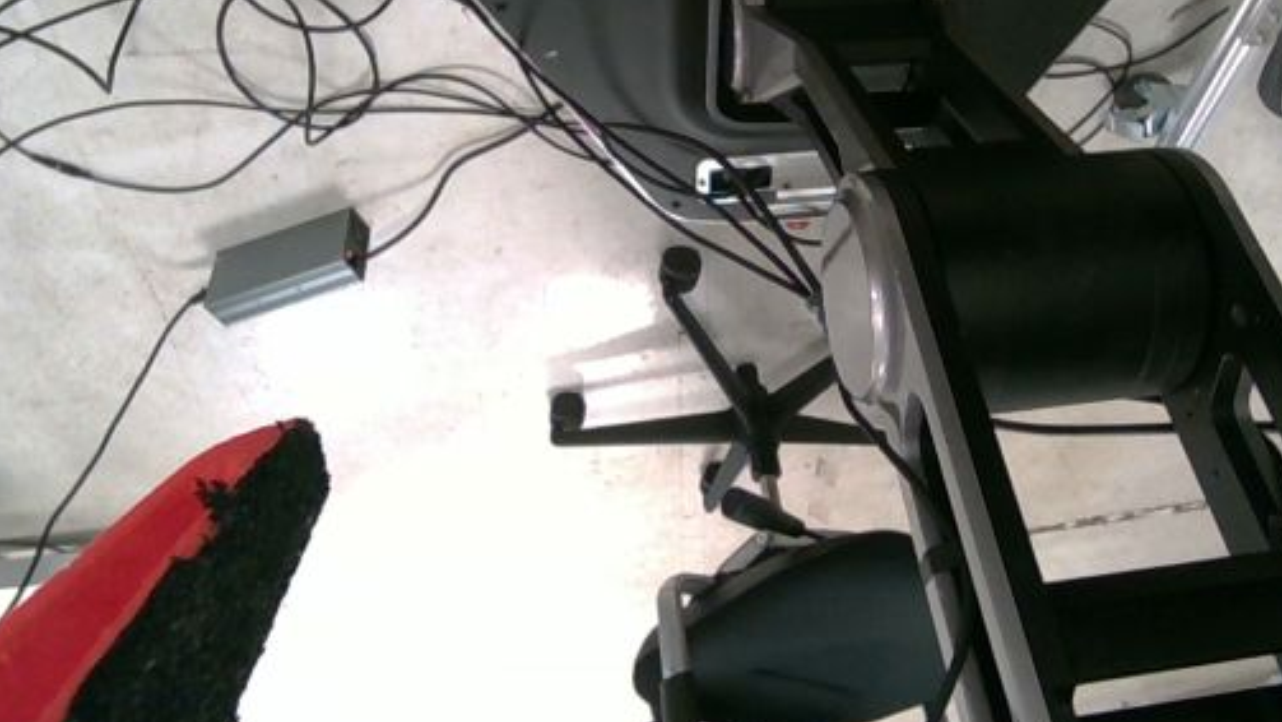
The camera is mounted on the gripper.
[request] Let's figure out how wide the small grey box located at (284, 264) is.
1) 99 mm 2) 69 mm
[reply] 1) 99 mm
